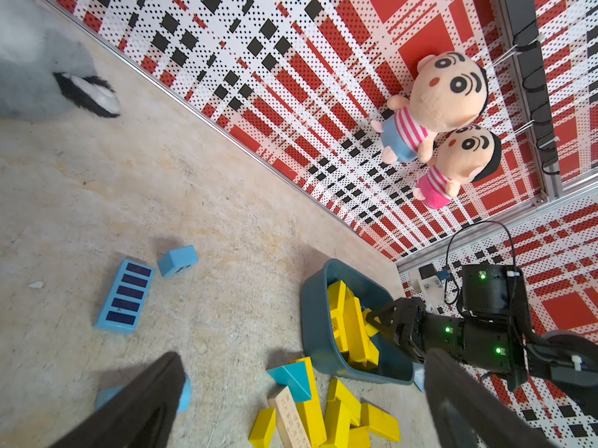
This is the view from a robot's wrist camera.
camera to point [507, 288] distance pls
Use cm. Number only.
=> 31.8
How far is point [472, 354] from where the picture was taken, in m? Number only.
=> 0.324
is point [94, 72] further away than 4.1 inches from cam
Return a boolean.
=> true
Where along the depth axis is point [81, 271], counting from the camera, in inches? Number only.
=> 8.8
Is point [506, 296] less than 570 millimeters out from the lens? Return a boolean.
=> true
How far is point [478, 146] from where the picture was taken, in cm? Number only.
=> 46.0
